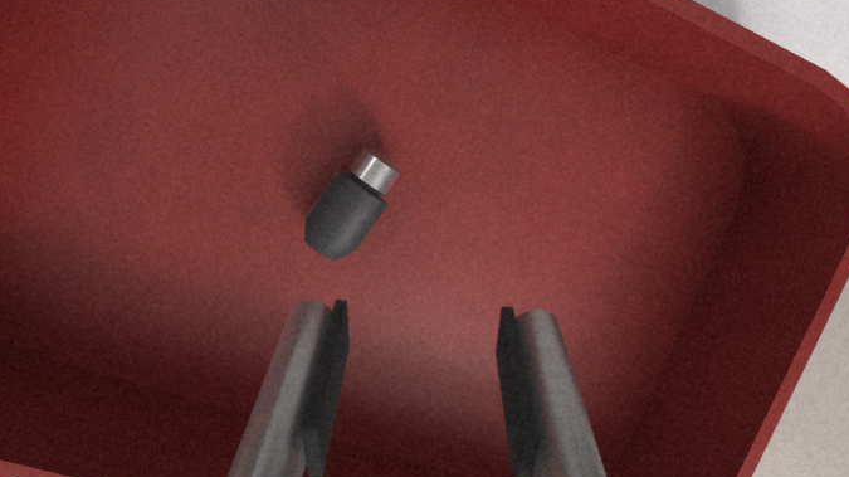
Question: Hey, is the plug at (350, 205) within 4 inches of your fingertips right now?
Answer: yep

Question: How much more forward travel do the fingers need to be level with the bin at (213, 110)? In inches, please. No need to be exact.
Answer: 4 inches

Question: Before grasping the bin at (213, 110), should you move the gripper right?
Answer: nope

